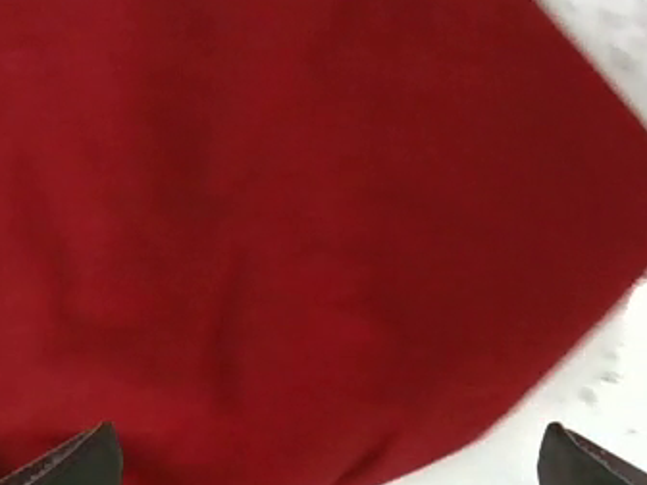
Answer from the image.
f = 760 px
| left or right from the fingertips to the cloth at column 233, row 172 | left |
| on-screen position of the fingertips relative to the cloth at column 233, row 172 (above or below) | below |
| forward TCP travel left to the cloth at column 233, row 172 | 11.2 cm |
